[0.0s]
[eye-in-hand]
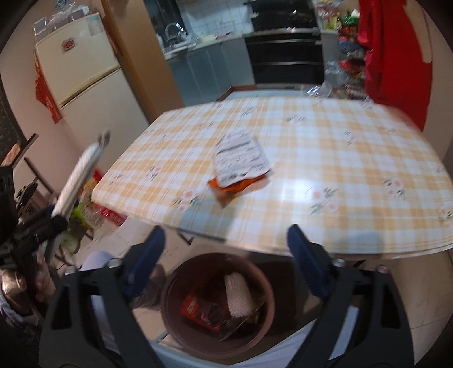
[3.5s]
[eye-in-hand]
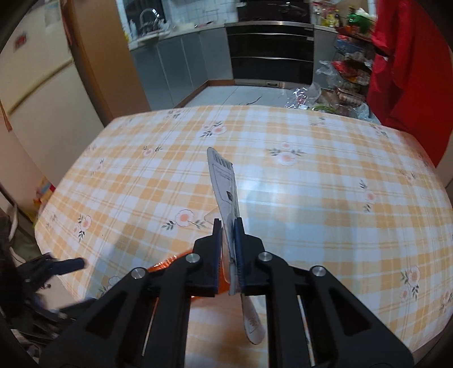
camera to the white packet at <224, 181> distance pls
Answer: The camera sees the white packet at <224, 181> at a depth of 13 cm.
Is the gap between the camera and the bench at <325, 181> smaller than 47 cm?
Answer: Yes.
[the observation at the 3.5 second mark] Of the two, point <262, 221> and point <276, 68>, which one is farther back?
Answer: Comparing point <276, 68> and point <262, 221>, the more distant object is point <276, 68>.
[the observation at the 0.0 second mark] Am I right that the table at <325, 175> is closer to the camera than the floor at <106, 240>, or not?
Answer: Yes.
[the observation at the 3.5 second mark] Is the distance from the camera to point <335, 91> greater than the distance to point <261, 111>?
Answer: Yes.
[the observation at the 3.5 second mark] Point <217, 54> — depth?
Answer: The depth of point <217, 54> is 157 cm.
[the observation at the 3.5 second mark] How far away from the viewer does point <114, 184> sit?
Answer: The estimated depth of point <114, 184> from the camera is 33 cm.
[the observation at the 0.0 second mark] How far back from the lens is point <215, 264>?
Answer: The image puts point <215, 264> at a depth of 41 cm.
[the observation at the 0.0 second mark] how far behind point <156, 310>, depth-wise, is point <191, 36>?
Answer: The distance from the camera to point <191, 36> exceeds that to point <156, 310> by 131 cm.
